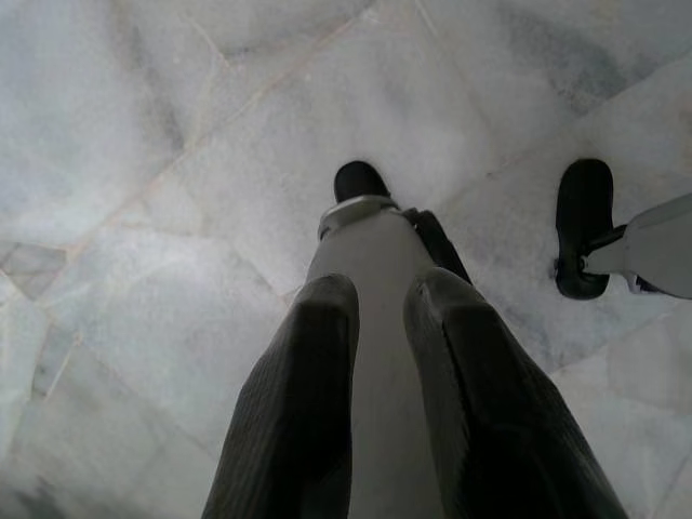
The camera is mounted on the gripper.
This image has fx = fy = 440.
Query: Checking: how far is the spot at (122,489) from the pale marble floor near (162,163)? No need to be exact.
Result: 22 in.
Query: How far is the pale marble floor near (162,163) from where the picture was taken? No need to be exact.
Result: 24 in.
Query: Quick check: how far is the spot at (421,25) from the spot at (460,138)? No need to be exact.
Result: 6 in.
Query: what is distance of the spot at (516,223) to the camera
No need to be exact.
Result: 24 in.
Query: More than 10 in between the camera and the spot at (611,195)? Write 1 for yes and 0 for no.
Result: 1
